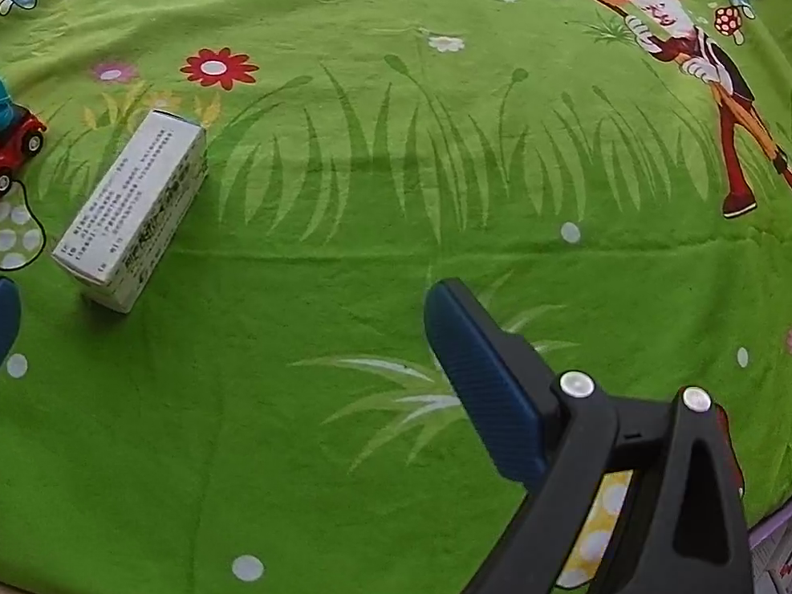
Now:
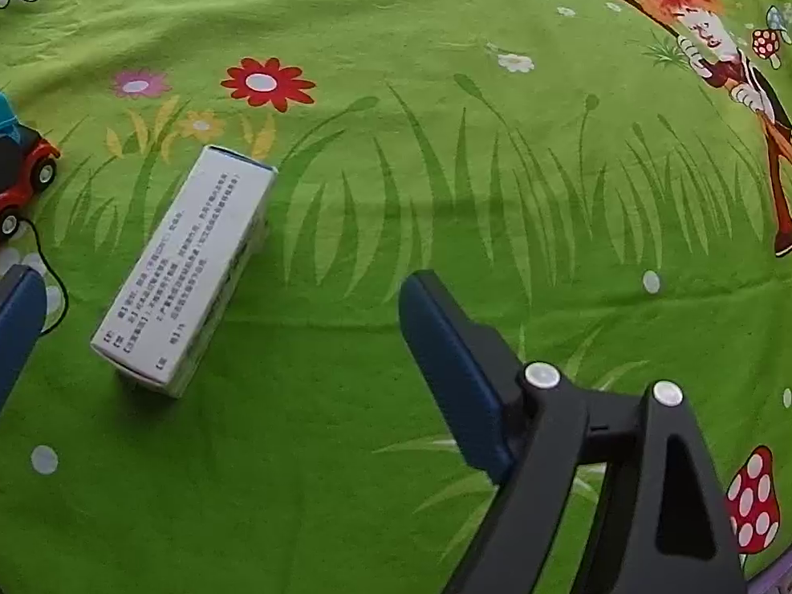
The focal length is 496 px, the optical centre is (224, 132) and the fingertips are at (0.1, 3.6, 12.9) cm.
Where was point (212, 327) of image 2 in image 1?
[154, 254]
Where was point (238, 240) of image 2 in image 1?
[167, 178]
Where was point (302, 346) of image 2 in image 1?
[229, 273]
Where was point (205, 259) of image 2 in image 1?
[141, 191]
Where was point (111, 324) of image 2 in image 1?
[68, 239]
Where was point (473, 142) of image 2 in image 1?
[395, 110]
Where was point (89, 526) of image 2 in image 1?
[47, 422]
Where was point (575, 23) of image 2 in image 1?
[514, 7]
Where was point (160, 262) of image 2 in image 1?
[108, 194]
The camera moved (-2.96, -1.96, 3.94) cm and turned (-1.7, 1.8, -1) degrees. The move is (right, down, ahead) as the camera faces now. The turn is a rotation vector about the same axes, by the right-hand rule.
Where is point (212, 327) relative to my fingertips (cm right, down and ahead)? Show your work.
In image 1: (154, 254)
Lens distortion: too large to triangulate
Estimated depth ≈ 14.1 cm
Right of the camera ≈ -0.4 cm
Down from the camera ≈ 5.9 cm
Offset = (right, down, depth) − fingertips = (-0.4, 5.9, 14.1) − (0.1, 3.6, 12.9) = (-0.5, 2.3, 1.2) cm
Between the fingers? no
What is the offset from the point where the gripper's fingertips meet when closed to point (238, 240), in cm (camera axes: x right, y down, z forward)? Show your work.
In image 1: (167, 178)
Lens distortion: small
Corrected for the turn = (167, 178) rotated by (1.7, -1.8, 1) degrees = (151, 162)
Shift in x = 151 − 238 = -87 px
Pixels from centre = 151 − 224 = -73 px
Depth = (focal length × move right − pixels from centre × move ahead) / shift = (496 × (-2.96) − (-73) × 3.94) / (-87) = (-1468.16 − (-287.62)) / (-87) = -1180.54 / (-87) = 13.6 cm
Right of the camera = (x − centre x) × depth / focal length = (238 − 224) × 13.6 / 496 = 0.4 cm
Down from the camera = (y − centre y) × depth / focal length = (240 − 132) × 13.6 / 496 = 3.0 cm
Offset = (right, down, depth) − fingertips = (0.4, 3.0, 13.6) − (0.1, 3.6, 12.9) = (0.3, -0.6, 0.7) cm
Between the fingers? maybe
